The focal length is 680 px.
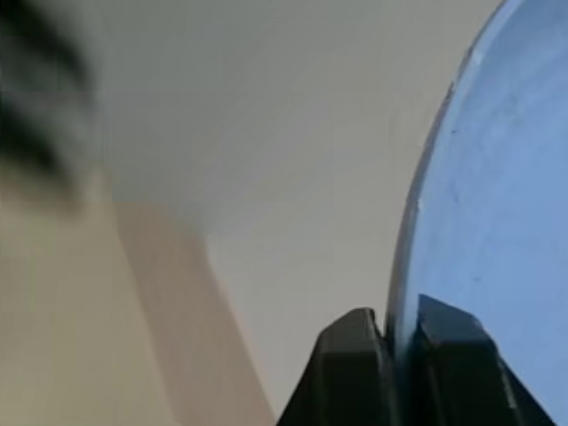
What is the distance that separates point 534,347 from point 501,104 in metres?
0.045

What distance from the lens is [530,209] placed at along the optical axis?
12.6 cm

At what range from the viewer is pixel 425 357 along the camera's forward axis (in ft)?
0.243

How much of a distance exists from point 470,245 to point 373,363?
0.172 feet

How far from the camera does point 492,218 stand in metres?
0.121

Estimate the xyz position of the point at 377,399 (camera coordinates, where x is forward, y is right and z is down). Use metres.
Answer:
(0.067, 0.009, 0.019)

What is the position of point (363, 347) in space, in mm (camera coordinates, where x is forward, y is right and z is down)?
(74, 9, 15)

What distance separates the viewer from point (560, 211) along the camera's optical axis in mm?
129

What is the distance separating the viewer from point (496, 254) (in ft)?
0.393

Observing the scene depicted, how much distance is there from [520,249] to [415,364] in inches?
2.15

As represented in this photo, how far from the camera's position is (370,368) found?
0.071m

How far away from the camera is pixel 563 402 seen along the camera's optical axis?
11.4 centimetres

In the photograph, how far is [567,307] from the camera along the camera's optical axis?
12.3cm

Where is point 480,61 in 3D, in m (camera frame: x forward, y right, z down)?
(0.111, 0.032, -0.024)

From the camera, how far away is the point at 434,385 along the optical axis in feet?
0.230
